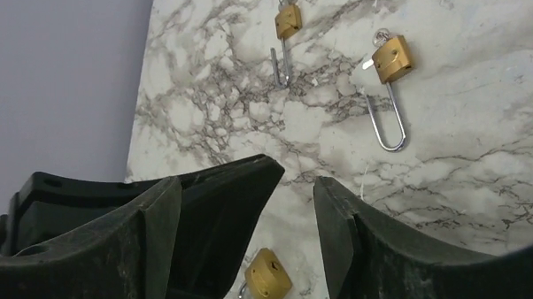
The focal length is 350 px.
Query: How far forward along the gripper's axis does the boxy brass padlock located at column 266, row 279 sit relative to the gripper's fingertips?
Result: 2.7cm
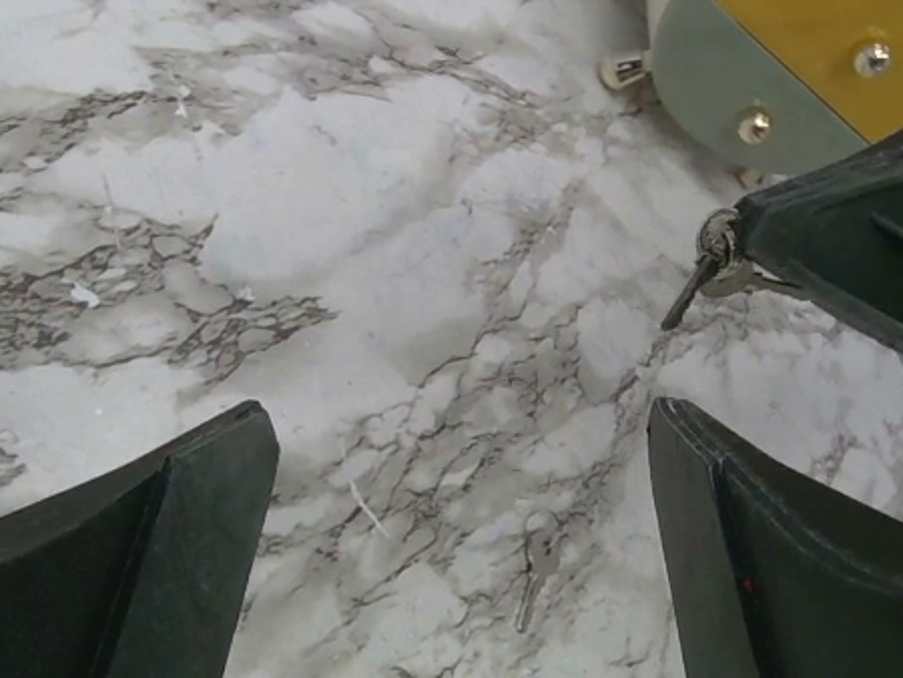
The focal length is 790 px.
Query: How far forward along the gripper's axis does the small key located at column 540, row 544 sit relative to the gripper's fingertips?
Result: 6.2cm
